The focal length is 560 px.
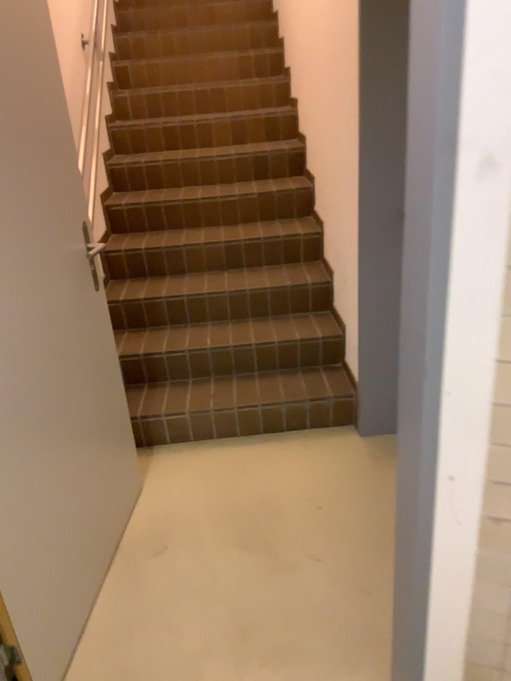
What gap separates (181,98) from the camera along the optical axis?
3.68 metres

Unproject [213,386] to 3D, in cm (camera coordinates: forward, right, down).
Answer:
(257, -19, 24)

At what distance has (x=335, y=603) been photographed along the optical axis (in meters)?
1.68

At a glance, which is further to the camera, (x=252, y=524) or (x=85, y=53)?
(x=85, y=53)

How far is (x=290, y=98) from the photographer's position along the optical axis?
3.64 m

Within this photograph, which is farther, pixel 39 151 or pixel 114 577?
pixel 114 577

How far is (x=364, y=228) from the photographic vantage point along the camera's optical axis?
224 centimetres

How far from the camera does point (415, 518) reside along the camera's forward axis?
3.36ft

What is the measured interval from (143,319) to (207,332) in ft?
1.13

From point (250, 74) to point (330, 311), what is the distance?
201 centimetres

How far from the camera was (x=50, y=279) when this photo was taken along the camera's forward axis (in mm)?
1508

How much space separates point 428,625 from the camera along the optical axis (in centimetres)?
109

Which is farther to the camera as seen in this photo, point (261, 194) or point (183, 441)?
point (261, 194)

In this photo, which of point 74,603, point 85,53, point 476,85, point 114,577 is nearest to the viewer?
point 476,85

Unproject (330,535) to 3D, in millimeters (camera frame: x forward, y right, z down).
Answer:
(1928, 259, 691)

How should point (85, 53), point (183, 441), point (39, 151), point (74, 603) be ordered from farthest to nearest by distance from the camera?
point (85, 53) → point (183, 441) → point (74, 603) → point (39, 151)

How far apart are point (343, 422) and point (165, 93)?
2.51m

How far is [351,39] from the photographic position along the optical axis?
1.93 m

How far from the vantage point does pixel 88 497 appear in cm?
170

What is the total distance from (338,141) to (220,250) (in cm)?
95

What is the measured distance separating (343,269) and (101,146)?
1.53 metres

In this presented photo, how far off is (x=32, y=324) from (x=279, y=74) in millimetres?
3152

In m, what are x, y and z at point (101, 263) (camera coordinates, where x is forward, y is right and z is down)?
(2.98, -0.81, -0.37)
